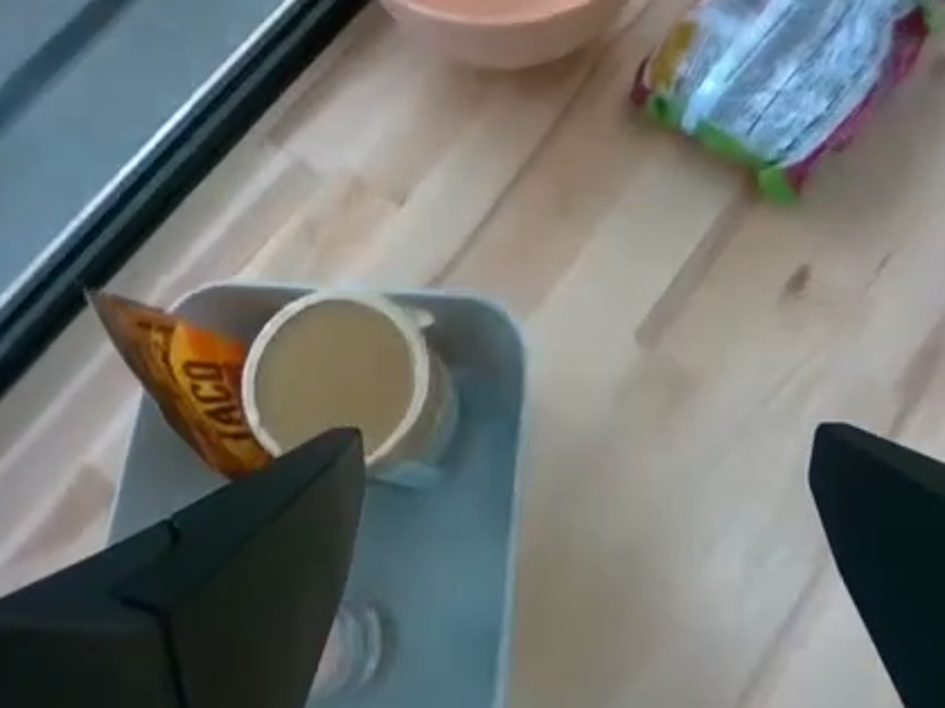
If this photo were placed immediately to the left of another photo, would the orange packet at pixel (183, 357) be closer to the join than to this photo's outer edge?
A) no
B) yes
A
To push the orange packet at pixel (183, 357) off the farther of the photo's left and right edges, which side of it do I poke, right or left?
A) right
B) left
B
